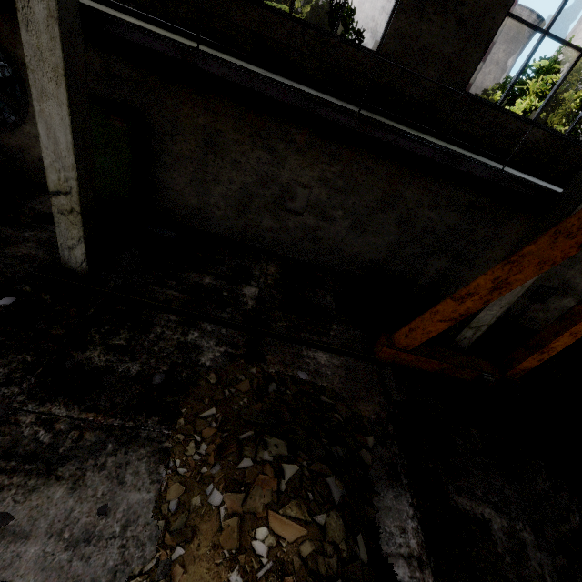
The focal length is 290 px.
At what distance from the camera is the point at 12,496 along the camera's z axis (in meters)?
3.00

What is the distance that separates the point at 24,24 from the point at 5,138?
200 inches

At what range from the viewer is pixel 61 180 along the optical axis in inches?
178

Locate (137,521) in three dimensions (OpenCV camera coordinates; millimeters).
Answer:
(-1661, 2499, 3154)

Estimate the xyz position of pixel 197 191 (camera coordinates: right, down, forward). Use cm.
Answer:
(-243, -259, 758)

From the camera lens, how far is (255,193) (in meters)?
7.57

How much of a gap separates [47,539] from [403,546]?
404 cm

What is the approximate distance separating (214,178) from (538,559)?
364 inches

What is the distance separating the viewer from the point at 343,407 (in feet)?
16.7

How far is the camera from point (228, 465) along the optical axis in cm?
356

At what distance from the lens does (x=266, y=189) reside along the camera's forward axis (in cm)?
751

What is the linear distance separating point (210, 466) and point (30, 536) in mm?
1742

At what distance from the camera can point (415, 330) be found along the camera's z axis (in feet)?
17.9

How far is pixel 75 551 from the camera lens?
2.85m

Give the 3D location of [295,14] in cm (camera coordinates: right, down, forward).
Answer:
(17, -1146, 1204)

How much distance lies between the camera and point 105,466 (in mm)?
3438

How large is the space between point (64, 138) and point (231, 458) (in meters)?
4.99

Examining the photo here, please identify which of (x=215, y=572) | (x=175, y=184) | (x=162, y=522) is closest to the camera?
(x=215, y=572)

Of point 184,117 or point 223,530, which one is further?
point 184,117

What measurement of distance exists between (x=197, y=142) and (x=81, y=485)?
676 centimetres

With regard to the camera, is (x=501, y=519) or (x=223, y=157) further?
(x=223, y=157)

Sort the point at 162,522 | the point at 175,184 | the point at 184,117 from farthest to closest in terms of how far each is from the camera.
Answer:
the point at 175,184
the point at 184,117
the point at 162,522
